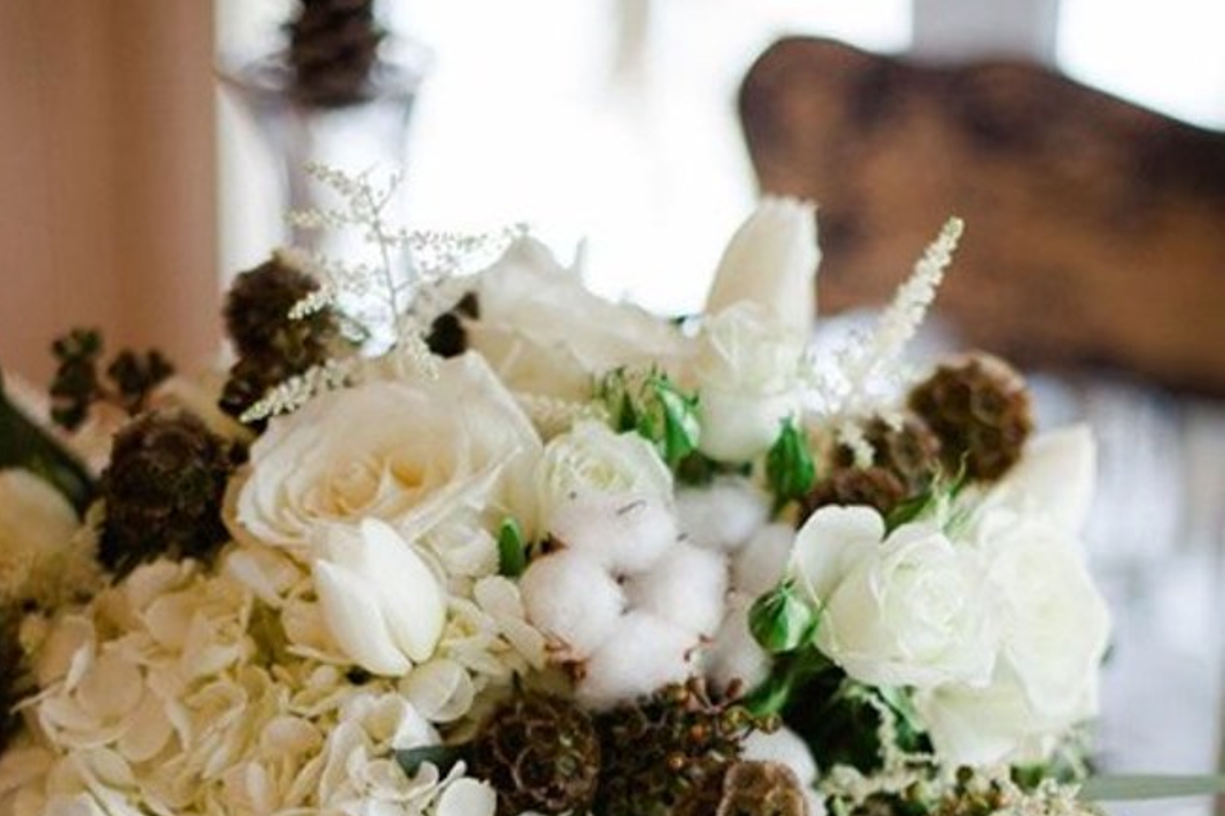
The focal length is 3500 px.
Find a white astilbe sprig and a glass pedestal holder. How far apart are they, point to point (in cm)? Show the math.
White astilbe sprig: at (389, 259), depth ~ 106.9 cm
Glass pedestal holder: at (326, 140), depth ~ 144.4 cm
Difference in the image plane ~ 12.0 cm
Depth difference = 144.4 - 106.9 = 37.5 cm
Straight-line distance = sqrt(difference in the image plane**2 + depth difference**2) = sqrt(12.0**2 + 37.5**2) = 39.4 cm
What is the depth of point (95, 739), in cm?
103.5
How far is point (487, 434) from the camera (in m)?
1.015
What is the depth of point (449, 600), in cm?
100.4
